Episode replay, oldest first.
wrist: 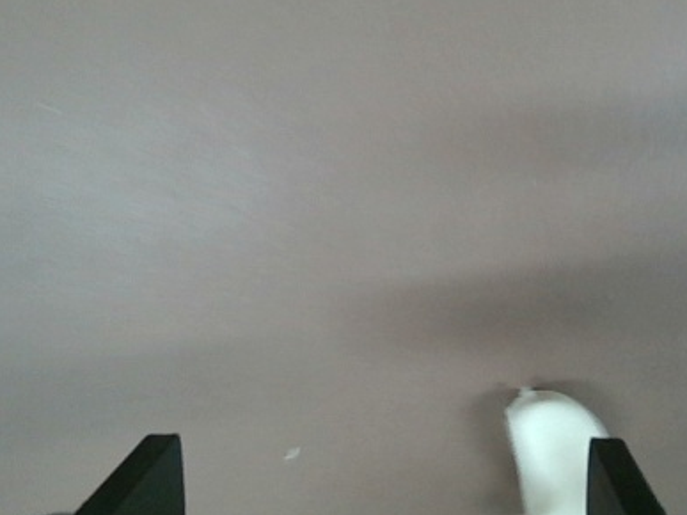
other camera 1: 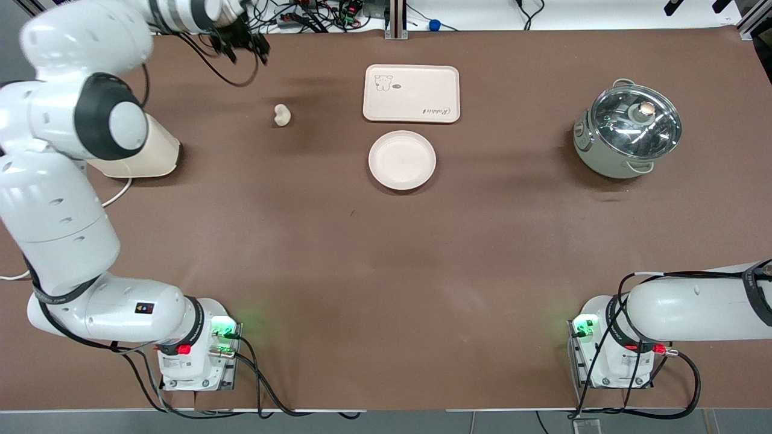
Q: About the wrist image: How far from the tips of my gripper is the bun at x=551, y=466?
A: approx 163 millimetres
